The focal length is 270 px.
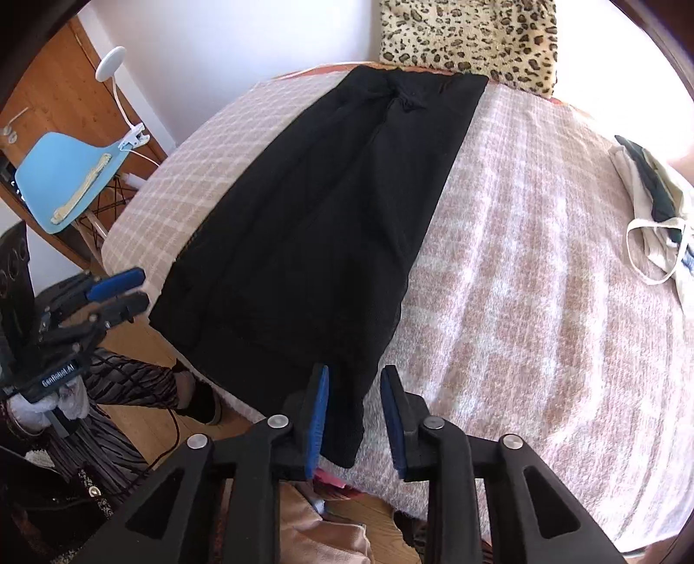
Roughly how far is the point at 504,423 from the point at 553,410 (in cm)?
3.5

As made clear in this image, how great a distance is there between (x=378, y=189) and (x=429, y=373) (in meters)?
0.143

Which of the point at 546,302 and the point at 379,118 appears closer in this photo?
the point at 546,302

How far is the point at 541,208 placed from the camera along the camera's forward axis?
0.582 ft

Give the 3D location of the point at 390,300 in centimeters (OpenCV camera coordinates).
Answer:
(2.4, -0.1, 16.0)

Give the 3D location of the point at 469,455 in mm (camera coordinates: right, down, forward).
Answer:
(33, 42, 59)

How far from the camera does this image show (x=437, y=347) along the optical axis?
0.152 meters

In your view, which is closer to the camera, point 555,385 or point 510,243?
point 555,385

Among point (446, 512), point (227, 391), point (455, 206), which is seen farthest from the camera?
point (455, 206)

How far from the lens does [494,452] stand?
6.4cm

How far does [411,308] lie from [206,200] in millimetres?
273

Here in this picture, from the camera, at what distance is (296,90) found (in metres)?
0.401

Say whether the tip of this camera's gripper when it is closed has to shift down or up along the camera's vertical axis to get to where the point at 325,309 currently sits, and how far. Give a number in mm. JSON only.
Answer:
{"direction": "up", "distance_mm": 32}

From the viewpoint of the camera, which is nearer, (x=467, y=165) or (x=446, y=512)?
(x=446, y=512)

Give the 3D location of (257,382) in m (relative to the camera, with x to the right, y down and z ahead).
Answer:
(-0.058, 0.051, 0.158)

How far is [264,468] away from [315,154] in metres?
0.276

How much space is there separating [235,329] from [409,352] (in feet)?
0.385

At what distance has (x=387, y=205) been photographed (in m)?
0.191

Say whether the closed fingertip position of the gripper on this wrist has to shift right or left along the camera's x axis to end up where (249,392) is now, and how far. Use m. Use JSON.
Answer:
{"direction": "left", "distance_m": 0.066}

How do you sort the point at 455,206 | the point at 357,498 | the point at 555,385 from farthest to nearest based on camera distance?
the point at 357,498 > the point at 455,206 > the point at 555,385

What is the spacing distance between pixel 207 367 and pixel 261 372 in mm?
49

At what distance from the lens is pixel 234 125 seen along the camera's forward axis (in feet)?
1.261

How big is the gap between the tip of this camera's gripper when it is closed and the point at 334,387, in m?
0.024

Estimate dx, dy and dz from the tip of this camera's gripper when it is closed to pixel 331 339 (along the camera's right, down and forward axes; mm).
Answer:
(-12, -14, 30)

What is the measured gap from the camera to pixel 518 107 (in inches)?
10.07

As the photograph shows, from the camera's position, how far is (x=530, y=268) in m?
0.159

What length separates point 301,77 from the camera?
0.457 m
